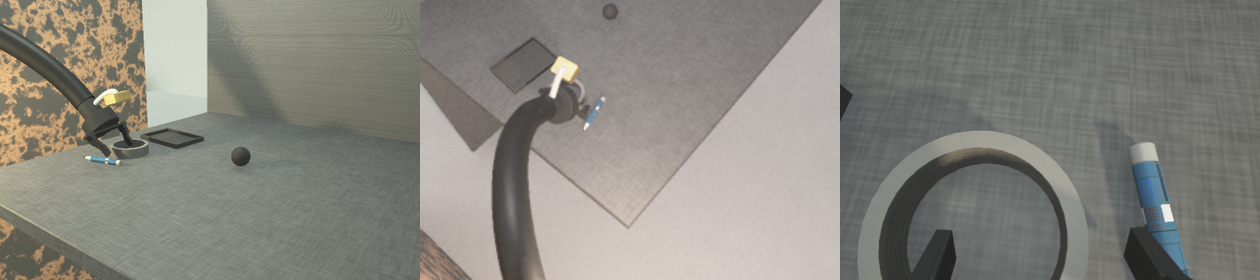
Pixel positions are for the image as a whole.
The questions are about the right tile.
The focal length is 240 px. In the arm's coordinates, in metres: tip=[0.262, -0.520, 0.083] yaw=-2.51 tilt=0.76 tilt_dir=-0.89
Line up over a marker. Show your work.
Marker: at (1160, 222)
Going straight down, the gripper lands at: (1039, 242)
Gap right in the picture ≈ 0.054 m
Gap up in the picture ≈ 0.008 m
Picture right, in the arm's axes = (cos(yaw), sin(yaw)) = (cos(-2.51), sin(-2.51)) = (-0.807, -0.590)
Picture up, in the arm's axes = (-sin(yaw), cos(yaw)) = (0.590, -0.807)
Move = gap right * picture right + gap up * picture up = 0.054 * (-0.807, -0.590) + 0.008 * (0.590, -0.807) = (-0.039, -0.038) m
Target = tip + move = (0.262, -0.520) + (-0.039, -0.038) = (0.223, -0.558) m
Length of the move = sqrt((-0.039)^2 + (-0.038)^2) = 0.054 m
Lined up before the move (within 0.02 m)? 0.054 >= 0.02, so no
